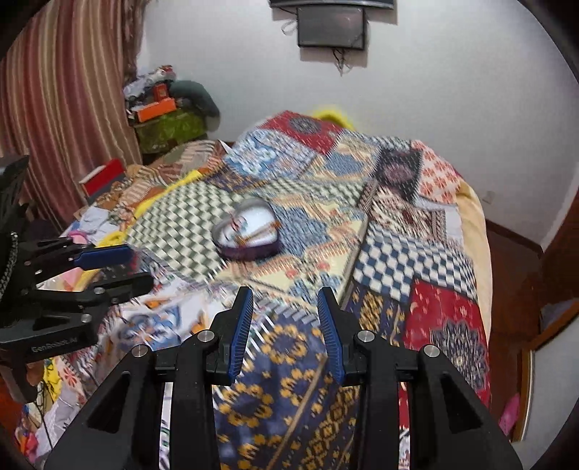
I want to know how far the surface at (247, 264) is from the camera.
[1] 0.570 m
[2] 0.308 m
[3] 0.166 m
2
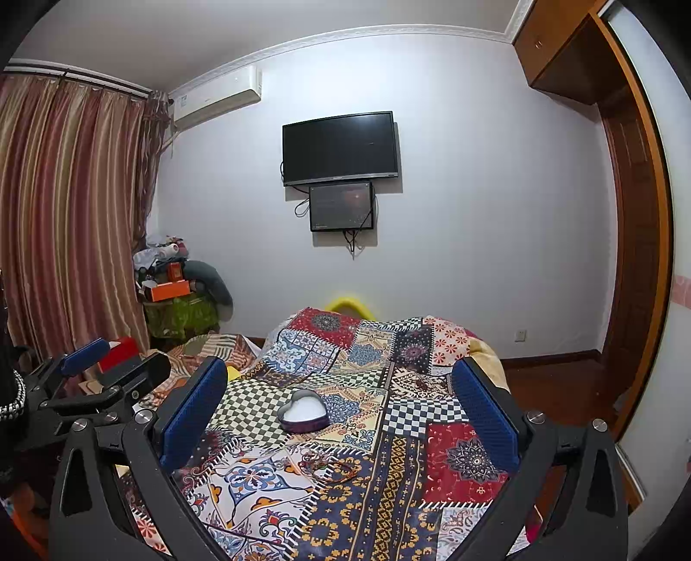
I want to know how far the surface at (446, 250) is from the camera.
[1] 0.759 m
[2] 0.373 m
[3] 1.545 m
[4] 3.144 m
3
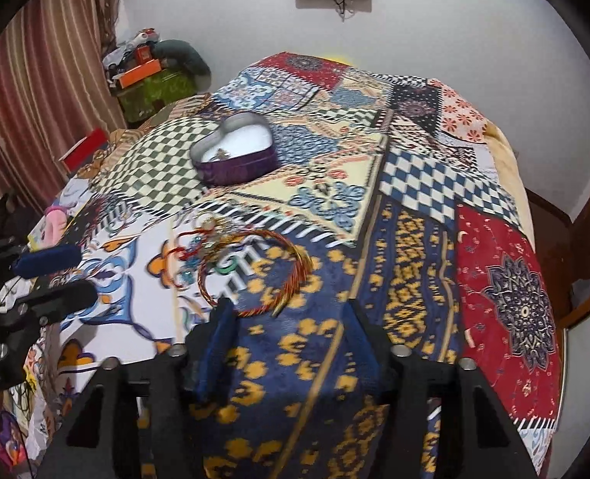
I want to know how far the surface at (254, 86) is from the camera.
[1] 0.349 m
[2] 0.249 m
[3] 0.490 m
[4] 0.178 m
3
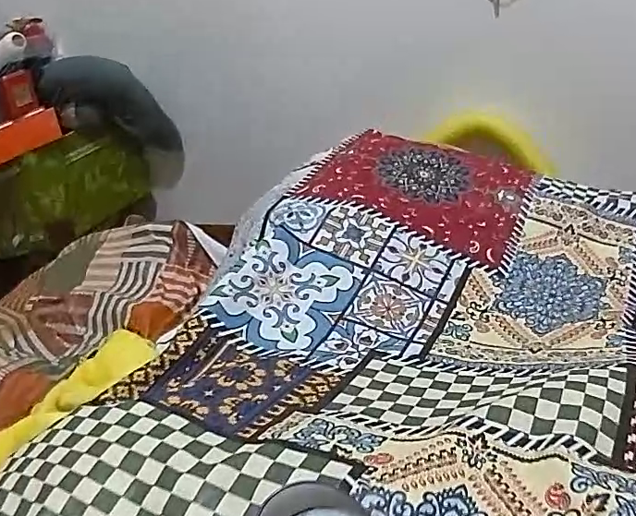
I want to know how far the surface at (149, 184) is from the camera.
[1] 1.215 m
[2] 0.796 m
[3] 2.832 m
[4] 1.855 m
4
